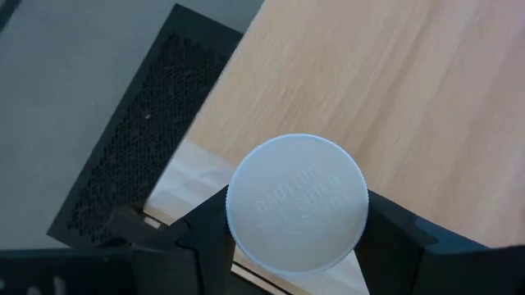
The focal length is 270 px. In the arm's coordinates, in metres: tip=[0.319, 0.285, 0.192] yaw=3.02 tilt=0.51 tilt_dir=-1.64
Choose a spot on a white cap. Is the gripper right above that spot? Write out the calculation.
White cap: pixel (297, 203)
Spot straight below the gripper: (289, 196)
Error right in the image ≈ 0.000 m
Error up in the image ≈ -0.002 m
Image right, in the arm's axes = (cos(yaw), sin(yaw)) = (cos(3.02), sin(3.02)) = (-0.993, 0.121)
Image up, in the arm's axes = (-sin(yaw), cos(yaw)) = (-0.121, -0.993)
Move = error right * image right + error up * image up = 0.000 * (-0.993, 0.121) + (-0.002) * (-0.121, -0.993) = (0.000, 0.002) m
New position = tip + move = (0.319, 0.285) + (0.000, 0.002) = (0.319, 0.287) m
Length of the move = sqrt(0.000^2 + 0.002^2) = 0.002 m
Lined up (within 0.02 m)? 0.002 < 0.02, so yes
